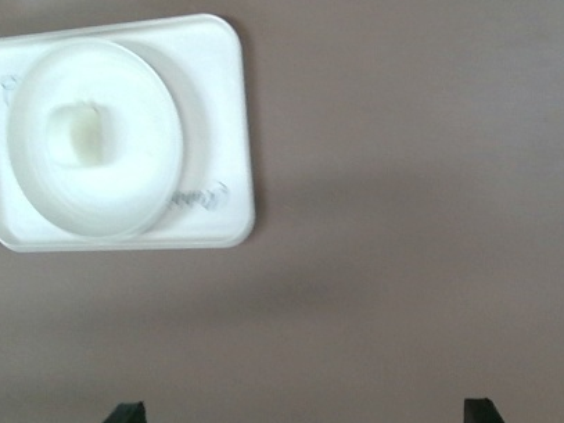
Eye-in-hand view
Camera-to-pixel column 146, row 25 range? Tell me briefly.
It's about 21 inches away.
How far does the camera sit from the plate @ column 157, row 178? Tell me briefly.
22 inches from the camera.
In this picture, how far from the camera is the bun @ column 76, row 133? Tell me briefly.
21 inches.
